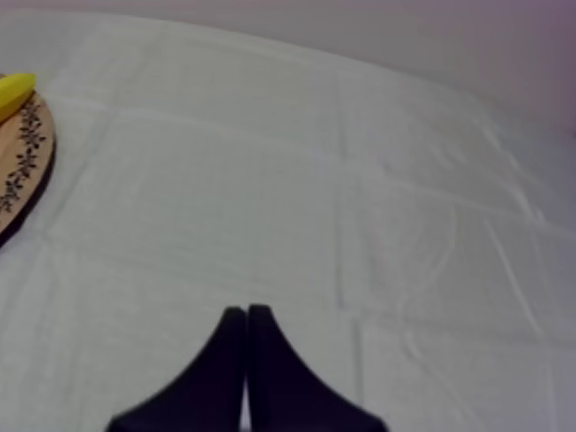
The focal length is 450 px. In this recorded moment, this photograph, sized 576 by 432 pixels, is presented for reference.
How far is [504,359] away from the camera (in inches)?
13.32

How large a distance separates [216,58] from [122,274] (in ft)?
1.09

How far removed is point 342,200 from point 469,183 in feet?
0.61

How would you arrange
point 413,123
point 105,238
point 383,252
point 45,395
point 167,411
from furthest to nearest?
point 413,123 > point 383,252 > point 105,238 > point 45,395 > point 167,411

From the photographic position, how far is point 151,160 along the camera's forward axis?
14.63 inches

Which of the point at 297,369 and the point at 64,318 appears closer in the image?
the point at 297,369

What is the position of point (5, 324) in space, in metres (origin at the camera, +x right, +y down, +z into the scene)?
(-0.176, 0.069, 0.234)

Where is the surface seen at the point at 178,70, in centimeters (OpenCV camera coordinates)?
(-12.4, -16.7, 48.2)

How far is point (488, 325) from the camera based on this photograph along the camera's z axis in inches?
14.10

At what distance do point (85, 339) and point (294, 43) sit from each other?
49.7 centimetres

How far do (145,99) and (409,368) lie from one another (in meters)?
0.35

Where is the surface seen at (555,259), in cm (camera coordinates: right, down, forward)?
(31.2, 4.9, 45.1)

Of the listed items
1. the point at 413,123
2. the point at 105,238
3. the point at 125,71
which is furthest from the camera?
the point at 413,123

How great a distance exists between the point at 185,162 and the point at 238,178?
0.05 m

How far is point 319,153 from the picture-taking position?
0.45 m

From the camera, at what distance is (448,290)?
0.37m

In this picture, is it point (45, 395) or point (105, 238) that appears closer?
point (45, 395)

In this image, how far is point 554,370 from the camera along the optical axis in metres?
0.34

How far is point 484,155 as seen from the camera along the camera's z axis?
1.793 ft

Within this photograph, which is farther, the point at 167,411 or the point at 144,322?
the point at 144,322

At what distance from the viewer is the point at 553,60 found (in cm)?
61.2

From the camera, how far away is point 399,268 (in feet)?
1.22

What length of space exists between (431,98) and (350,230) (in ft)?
1.06
